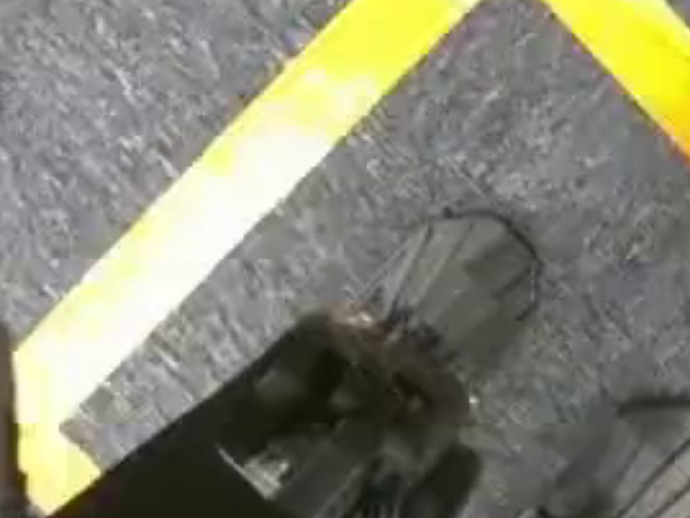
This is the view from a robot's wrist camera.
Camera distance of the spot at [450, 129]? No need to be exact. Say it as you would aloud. thirty-one inches
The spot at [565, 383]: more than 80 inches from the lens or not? no
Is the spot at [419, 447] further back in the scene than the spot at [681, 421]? no
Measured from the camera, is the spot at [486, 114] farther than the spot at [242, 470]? yes
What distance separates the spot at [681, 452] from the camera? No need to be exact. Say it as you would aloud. thirty inches
